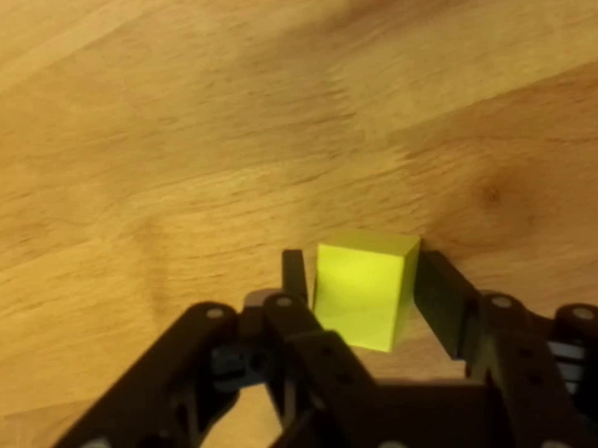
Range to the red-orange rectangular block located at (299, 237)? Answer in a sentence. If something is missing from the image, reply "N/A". N/A
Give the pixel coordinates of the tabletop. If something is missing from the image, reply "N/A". (94, 125)
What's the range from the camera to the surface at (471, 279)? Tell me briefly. 170 millimetres from the camera.
